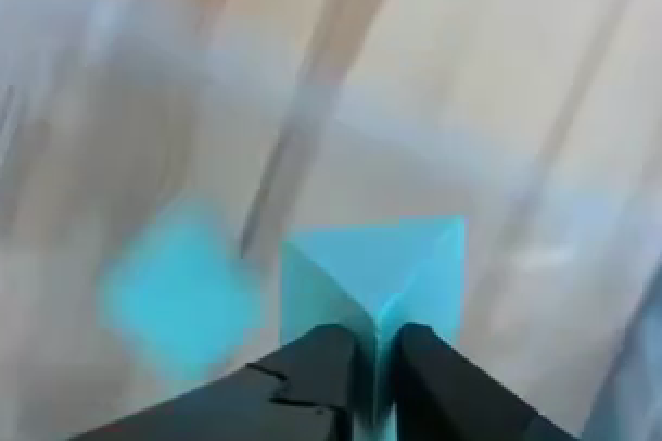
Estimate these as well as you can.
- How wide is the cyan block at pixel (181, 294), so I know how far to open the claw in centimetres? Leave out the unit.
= 4.5
